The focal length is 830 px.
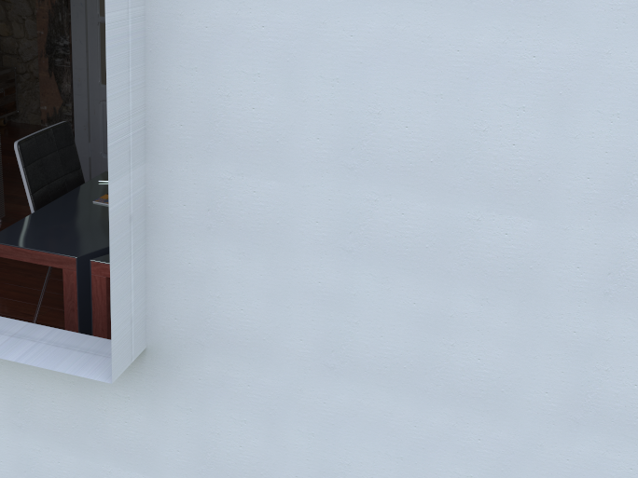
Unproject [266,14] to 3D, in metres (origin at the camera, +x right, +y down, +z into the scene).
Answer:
(-0.13, -0.55, 1.98)

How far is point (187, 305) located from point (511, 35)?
3.75 ft

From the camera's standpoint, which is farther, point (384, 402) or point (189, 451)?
point (189, 451)

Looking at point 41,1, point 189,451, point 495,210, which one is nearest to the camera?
point 495,210

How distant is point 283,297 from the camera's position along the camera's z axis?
88.8 inches

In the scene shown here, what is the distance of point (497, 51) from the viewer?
74.0 inches

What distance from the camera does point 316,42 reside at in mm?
1978

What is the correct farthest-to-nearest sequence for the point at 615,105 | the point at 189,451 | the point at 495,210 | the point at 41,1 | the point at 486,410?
the point at 41,1 > the point at 189,451 > the point at 486,410 > the point at 495,210 > the point at 615,105

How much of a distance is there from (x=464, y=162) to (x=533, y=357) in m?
0.53

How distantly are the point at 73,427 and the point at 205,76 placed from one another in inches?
48.8

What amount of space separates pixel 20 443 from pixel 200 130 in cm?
129

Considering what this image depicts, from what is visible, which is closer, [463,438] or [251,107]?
[251,107]

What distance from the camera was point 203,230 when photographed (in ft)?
7.37

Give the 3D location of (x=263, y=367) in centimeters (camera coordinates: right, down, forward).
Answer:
(-16, 36, 235)

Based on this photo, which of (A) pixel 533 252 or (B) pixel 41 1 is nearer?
(A) pixel 533 252

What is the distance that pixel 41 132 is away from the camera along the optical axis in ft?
11.9

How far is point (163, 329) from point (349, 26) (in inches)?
40.7

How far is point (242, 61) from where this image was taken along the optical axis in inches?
80.4

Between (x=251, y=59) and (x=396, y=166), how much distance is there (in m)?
0.45

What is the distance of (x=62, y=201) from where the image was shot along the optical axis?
3550 mm

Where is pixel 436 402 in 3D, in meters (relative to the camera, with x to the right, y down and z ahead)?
(0.31, 0.43, 2.25)

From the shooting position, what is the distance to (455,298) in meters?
2.13

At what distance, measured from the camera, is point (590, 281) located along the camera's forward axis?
6.63ft
